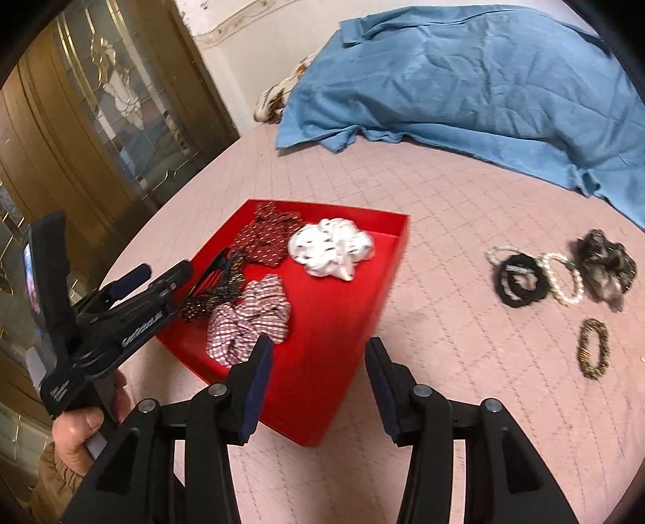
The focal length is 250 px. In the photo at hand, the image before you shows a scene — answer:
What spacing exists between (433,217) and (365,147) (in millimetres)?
259

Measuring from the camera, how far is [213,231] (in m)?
0.388

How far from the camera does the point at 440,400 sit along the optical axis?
68mm

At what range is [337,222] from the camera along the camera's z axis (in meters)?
0.265

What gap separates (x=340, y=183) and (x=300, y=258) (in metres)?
0.182

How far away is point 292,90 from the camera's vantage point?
529mm

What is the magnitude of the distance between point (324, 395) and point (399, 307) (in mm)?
104

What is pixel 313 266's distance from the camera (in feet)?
0.748

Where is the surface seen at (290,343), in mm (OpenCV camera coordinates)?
(-26, 59, 220)

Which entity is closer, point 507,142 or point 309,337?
point 309,337

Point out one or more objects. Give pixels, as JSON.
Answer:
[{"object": "beaded bracelet", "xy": [594, 349]}]

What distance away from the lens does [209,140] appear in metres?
0.947

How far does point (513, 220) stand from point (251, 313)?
33.0cm

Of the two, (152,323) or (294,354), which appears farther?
(294,354)

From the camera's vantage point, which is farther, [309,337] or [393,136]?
[393,136]

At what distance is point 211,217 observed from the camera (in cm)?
42.4

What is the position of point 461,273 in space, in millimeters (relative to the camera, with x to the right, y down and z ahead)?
(145, -5, 221)

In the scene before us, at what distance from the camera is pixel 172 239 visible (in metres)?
0.424
